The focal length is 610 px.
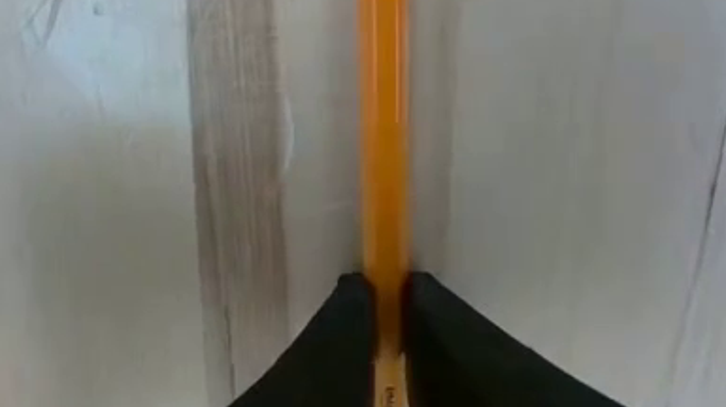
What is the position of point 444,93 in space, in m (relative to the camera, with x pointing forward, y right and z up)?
(0.090, 0.012, 0.016)

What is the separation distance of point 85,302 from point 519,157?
7.2 centimetres

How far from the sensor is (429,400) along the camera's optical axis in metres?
0.08

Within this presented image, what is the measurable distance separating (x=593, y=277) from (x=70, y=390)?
8.9 cm

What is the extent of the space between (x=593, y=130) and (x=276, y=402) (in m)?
0.06

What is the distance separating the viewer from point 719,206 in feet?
0.32

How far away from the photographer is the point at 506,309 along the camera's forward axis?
100 mm

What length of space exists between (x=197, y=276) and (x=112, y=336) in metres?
0.02

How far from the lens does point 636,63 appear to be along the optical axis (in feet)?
0.29

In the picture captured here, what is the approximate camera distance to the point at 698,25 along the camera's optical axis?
0.292ft

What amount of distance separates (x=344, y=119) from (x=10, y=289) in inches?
2.38

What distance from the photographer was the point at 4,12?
0.275 feet

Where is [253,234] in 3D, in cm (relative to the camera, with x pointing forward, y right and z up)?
(9.5, -1.7, -0.5)

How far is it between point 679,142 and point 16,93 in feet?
0.33

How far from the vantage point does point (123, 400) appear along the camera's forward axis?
0.10m

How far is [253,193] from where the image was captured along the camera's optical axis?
93 millimetres

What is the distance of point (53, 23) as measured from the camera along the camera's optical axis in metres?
0.09

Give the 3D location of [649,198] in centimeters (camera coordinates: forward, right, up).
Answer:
(9.6, 4.4, 0.1)
